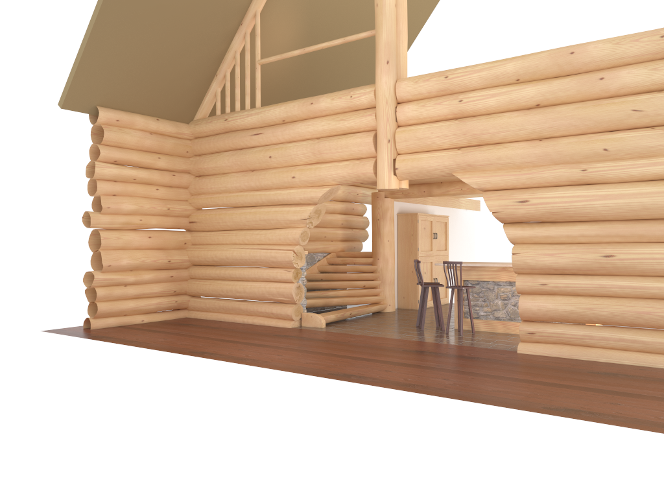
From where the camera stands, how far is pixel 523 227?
871cm

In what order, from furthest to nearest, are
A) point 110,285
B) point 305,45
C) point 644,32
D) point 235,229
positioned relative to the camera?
point 305,45, point 235,229, point 110,285, point 644,32

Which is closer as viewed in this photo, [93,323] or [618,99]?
[618,99]

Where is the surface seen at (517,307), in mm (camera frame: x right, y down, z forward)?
(3356, 1052, 10423)

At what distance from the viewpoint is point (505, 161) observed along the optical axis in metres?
8.79

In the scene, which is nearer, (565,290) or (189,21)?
(565,290)

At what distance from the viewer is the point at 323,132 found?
1093cm

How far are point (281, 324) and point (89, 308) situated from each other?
12.7ft

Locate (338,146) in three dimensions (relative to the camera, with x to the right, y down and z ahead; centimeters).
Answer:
(13, -188, 1059)

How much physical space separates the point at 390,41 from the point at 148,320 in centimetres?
744

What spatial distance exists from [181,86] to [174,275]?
409 cm

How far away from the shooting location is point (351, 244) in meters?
15.1

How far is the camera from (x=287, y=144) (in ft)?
37.4

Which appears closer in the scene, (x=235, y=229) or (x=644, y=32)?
(x=644, y=32)

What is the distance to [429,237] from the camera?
14.9m

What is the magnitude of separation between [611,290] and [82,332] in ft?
29.7

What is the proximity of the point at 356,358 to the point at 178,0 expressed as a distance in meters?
7.57

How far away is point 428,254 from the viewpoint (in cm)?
1473

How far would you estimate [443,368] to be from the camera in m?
7.54

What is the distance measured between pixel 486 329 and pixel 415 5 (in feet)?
30.8

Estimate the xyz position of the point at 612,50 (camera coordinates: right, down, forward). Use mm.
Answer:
(3860, -2727, 7915)

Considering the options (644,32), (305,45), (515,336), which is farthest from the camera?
(305,45)

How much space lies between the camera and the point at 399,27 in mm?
10197
